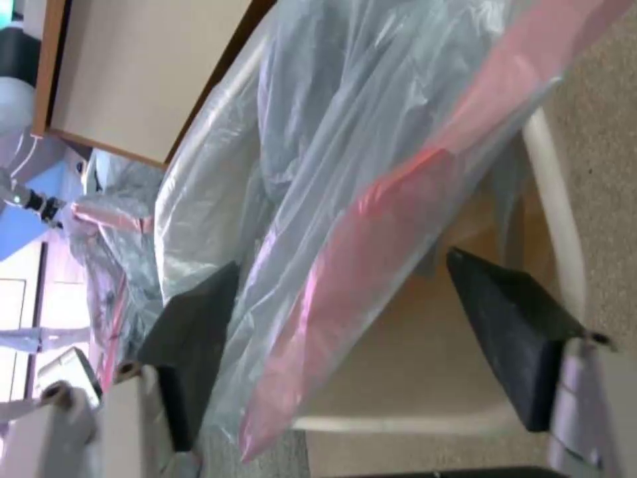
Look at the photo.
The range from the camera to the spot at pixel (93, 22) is 0.344 metres.
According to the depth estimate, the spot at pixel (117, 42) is 0.369 metres from the camera.
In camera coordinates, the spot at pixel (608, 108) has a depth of 0.355 metres.
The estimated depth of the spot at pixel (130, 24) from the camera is 0.358 metres.
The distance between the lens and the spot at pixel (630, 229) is 0.335 metres.
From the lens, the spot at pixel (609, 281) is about 0.343 metres away.
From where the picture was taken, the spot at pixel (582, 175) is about 0.366 metres away.
